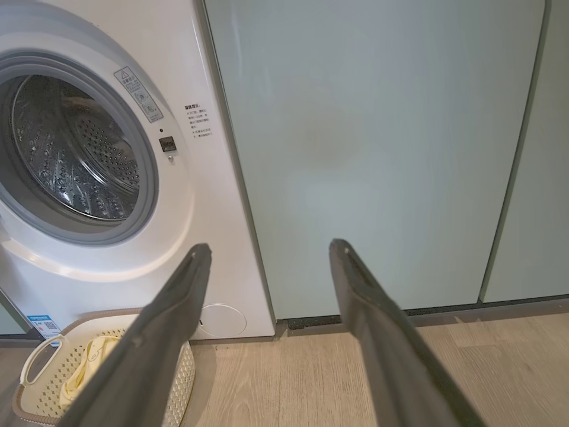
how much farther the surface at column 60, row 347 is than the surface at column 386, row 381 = 51 cm
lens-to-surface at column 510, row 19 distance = 37 cm
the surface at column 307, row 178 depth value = 47 cm
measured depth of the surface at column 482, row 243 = 54 cm
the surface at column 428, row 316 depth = 70 cm
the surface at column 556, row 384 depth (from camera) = 53 cm
